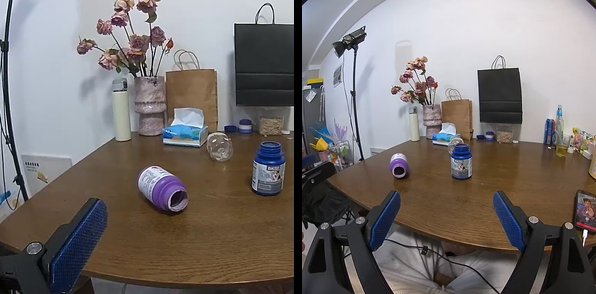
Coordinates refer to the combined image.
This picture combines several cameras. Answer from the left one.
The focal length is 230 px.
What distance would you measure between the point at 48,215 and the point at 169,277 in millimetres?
262

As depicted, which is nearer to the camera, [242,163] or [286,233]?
[286,233]

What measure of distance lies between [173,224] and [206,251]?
83 mm

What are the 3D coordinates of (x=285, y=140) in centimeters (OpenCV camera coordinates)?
(49.2, -1.9, 71.6)

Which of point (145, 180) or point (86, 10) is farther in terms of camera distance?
point (86, 10)

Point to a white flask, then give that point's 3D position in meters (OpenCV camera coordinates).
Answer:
(122, 110), at (-0.094, -0.134, 0.839)

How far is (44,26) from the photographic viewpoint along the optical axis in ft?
3.385

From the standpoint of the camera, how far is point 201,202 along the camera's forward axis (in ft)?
1.317

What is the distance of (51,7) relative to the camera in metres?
0.992

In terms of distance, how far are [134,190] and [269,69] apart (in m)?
0.629

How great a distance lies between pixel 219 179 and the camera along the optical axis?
487 mm

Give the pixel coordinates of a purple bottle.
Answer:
(164, 190)

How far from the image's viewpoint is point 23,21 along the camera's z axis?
1062mm

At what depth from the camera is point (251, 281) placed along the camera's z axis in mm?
210

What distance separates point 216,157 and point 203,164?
1.45 inches

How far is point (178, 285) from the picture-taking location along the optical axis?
0.234 metres

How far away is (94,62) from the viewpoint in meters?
1.009

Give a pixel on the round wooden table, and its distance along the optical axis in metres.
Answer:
(234, 242), 0.284 metres

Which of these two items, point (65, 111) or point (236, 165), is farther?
point (65, 111)

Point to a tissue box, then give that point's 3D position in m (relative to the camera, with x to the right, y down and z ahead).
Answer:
(185, 133), at (0.123, -0.044, 0.729)

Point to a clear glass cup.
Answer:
(219, 148)

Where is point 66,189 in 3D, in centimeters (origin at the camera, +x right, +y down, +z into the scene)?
(-18.9, 9.6, 49.9)
